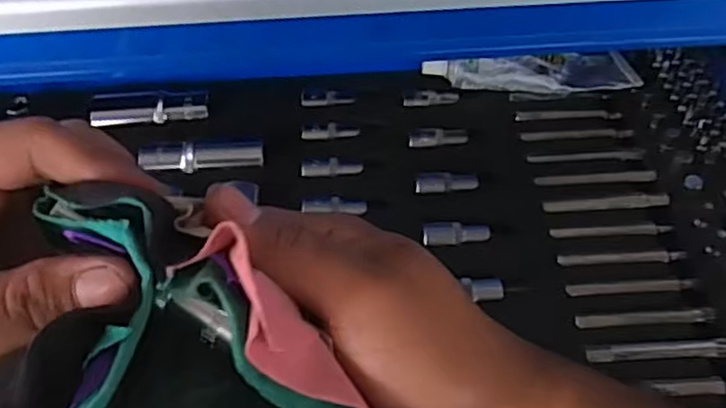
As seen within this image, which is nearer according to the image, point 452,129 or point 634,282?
point 634,282

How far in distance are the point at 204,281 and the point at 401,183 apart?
0.779ft

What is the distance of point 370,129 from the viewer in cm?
44.7

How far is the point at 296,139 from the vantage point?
441mm

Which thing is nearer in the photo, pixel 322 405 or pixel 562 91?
pixel 322 405

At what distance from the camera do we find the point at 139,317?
19.5 centimetres

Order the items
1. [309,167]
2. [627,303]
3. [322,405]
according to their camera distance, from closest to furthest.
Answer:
[322,405], [627,303], [309,167]

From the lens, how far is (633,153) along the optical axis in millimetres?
432

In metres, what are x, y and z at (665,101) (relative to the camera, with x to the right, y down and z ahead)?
(0.193, -0.066, 0.440)

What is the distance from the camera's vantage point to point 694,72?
17.57 inches

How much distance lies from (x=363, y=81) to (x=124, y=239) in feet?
0.995

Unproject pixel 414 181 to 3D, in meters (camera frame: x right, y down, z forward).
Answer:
(0.031, -0.014, 0.417)

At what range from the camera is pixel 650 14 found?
44.5 centimetres

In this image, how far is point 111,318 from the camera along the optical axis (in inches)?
7.67

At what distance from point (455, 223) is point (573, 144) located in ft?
0.335

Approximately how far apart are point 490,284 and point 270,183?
145 mm

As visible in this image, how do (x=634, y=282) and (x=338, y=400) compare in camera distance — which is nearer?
(x=338, y=400)

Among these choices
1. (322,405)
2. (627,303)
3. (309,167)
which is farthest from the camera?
(309,167)

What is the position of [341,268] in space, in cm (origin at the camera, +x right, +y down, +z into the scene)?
(-0.6, 1.9, 20.7)

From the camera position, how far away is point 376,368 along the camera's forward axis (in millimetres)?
202

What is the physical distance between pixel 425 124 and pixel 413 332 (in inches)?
10.35

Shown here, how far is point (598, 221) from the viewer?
391mm

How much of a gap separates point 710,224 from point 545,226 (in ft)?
0.297
